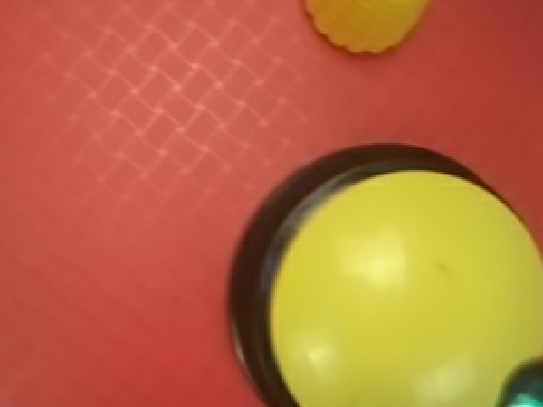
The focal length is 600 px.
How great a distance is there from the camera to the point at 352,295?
0.136m

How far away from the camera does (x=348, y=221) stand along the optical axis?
138 millimetres

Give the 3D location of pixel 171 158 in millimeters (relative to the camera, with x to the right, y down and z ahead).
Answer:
(-28, -13, 167)

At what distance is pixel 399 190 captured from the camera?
0.140m

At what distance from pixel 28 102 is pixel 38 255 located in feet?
0.138

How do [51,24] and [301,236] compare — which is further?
[51,24]

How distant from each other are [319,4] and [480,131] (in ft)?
0.200

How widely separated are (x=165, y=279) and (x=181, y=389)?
1.25 inches

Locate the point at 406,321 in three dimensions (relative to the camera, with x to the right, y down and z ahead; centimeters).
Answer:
(3.1, 2.7, 13.5)

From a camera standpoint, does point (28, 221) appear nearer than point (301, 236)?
No

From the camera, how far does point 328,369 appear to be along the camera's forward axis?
137mm

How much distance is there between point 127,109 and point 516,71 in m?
0.115

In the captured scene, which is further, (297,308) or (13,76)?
(13,76)

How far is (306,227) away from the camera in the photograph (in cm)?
13.9

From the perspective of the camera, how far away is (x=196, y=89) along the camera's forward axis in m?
0.168

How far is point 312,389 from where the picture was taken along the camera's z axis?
0.452 ft

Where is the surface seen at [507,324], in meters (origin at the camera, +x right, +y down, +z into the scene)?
(0.057, 0.029, 0.140)

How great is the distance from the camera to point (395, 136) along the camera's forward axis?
0.175 meters

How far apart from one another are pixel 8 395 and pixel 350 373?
96 mm

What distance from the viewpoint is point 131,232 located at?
166 mm

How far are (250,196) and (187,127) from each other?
0.085 ft
